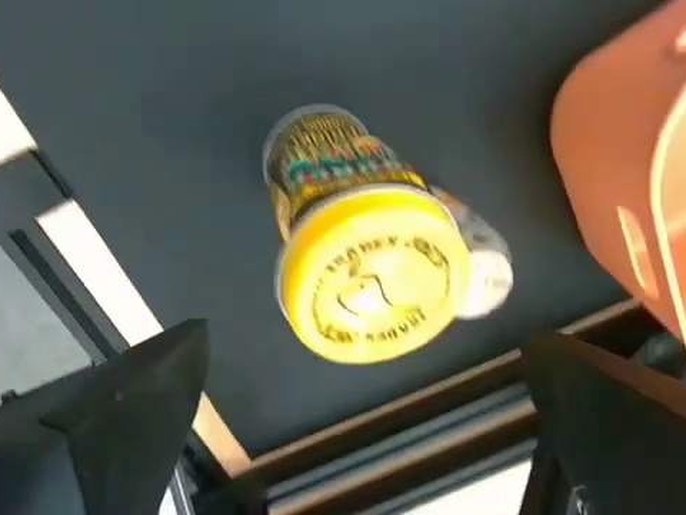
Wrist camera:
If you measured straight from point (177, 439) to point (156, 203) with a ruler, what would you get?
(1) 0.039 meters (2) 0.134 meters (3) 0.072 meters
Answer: 2
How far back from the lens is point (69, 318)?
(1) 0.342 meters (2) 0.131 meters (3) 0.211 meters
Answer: 3
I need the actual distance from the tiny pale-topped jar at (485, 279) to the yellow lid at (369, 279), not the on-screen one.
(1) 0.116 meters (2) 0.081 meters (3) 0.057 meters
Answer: 2
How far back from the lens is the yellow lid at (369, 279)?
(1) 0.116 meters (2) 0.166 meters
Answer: 1
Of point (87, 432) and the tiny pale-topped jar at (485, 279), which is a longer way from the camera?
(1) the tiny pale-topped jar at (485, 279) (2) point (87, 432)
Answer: 1
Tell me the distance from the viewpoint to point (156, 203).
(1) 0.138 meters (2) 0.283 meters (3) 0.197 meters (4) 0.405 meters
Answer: 3
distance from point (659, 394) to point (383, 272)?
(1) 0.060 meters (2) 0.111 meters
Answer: 1
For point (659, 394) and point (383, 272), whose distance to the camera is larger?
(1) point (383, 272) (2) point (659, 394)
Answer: 1
